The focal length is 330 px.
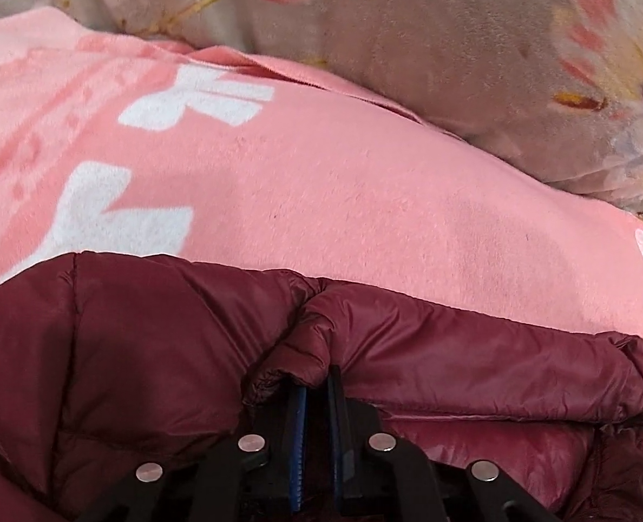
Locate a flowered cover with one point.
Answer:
[478, 23]

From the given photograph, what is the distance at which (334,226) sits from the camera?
0.166 m

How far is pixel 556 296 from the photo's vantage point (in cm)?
17.7

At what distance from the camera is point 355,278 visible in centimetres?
15.1

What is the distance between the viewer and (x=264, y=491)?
5.9 centimetres

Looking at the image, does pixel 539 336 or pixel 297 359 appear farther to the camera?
pixel 539 336

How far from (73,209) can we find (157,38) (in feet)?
0.710

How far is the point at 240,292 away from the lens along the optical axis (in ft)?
0.369

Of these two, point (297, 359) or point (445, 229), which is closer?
point (297, 359)

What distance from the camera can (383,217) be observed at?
177mm

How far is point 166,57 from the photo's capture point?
0.746 feet

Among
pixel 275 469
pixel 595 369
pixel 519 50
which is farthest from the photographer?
pixel 519 50

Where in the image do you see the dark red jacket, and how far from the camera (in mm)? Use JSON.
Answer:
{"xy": [99, 375], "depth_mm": 79}

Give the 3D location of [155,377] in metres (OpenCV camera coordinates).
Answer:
(-0.050, 0.034, 0.085)

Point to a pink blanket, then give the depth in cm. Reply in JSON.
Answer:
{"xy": [370, 185], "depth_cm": 19.0}

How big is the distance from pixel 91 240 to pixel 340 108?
7.75 inches

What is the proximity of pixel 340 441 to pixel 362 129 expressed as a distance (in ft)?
0.684

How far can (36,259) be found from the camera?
0.115 meters

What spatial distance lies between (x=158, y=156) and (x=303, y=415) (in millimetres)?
156

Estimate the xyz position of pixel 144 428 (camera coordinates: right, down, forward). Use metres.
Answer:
(-0.052, 0.047, 0.077)
